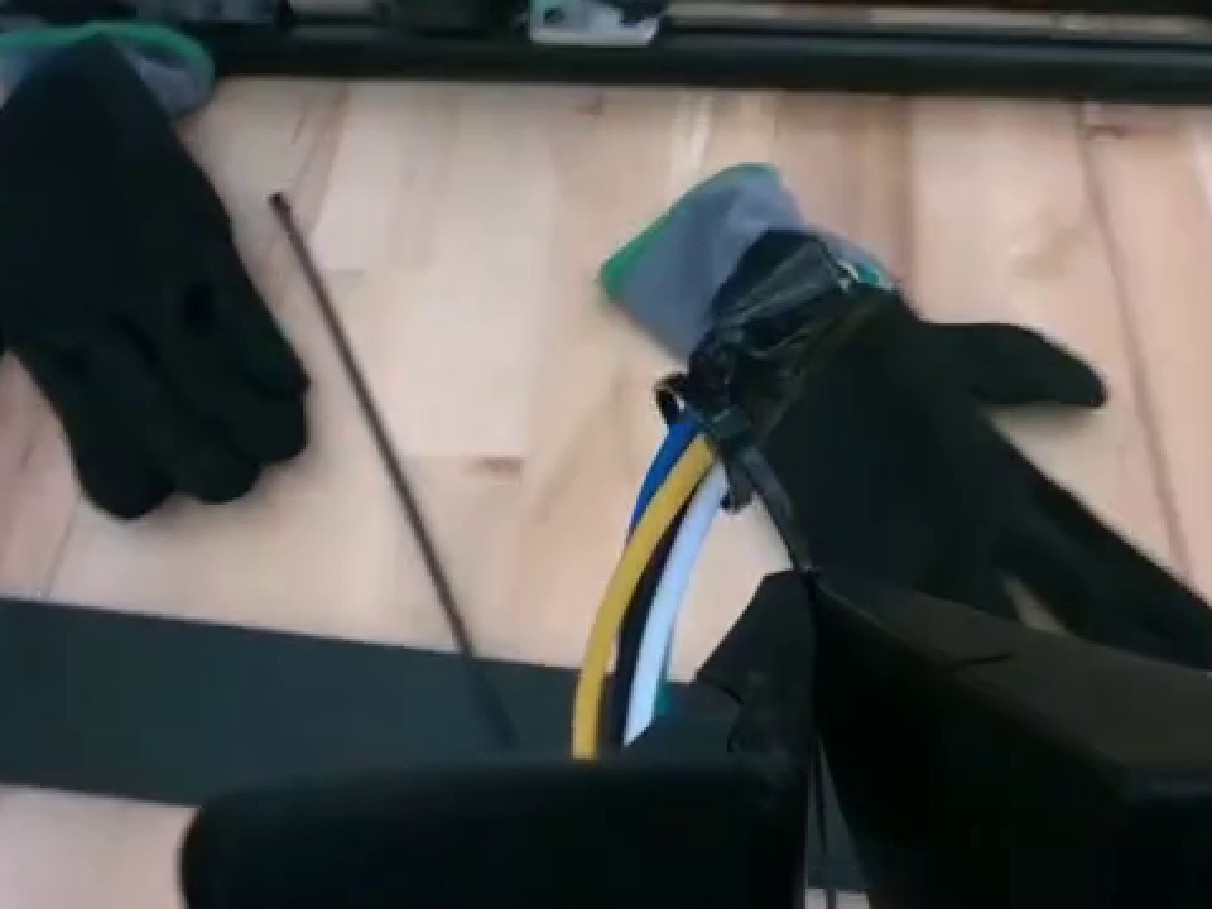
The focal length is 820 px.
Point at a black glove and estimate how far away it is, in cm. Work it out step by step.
Location: (89, 253)
Endpoints: (27, 368), (225, 216)
Span in pixels = √((225 - 27)² + (368 - 216)²) = 250 px
Physical span ≈ 7.9 cm
Depth = focal length · physical span / span in pixels = 820 · 7.9 / 250 = 25.9 cm
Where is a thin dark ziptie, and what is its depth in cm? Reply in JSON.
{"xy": [488, 695], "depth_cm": 24.0}
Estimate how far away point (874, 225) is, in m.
0.318
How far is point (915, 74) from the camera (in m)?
0.338
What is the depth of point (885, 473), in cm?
25.4
